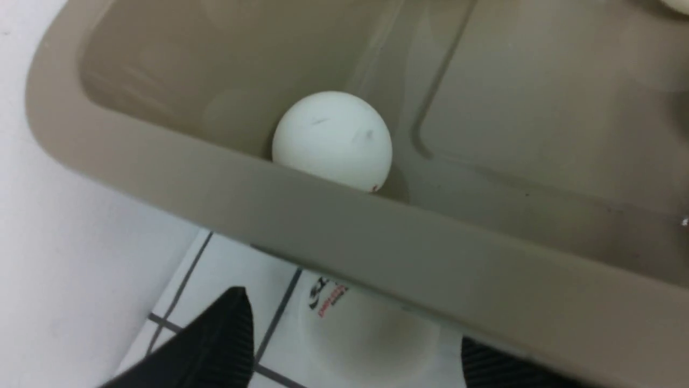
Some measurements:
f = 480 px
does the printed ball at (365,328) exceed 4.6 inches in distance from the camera yep
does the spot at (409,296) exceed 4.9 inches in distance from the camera nope
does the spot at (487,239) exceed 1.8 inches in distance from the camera yep
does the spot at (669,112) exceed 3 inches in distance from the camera yep
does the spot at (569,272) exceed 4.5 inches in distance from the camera nope
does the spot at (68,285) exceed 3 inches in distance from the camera yep
